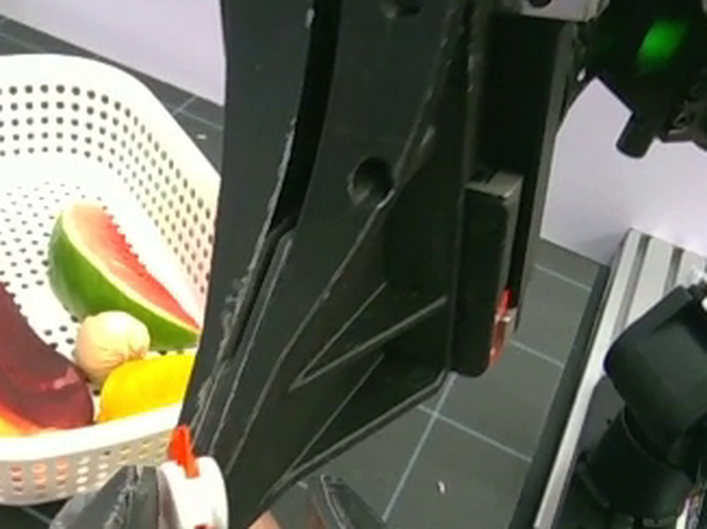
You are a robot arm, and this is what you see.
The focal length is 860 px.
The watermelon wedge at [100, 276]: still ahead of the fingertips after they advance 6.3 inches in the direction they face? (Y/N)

Y

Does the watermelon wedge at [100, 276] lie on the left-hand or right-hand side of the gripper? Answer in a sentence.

Aligning the TCP with the watermelon wedge at [100, 276] requires a shift to the left.

